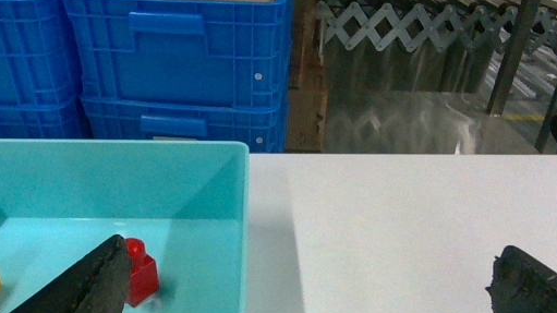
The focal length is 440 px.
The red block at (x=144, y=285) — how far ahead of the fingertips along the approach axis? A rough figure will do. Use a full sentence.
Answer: Measured along the approach axis, the fingertips are short of the red block at (x=144, y=285) by 8 inches.
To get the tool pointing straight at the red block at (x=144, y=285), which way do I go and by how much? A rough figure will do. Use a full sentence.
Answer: For a straight-on approach to the red block at (x=144, y=285), shift the end effector 5 inches left and 9 inches down.
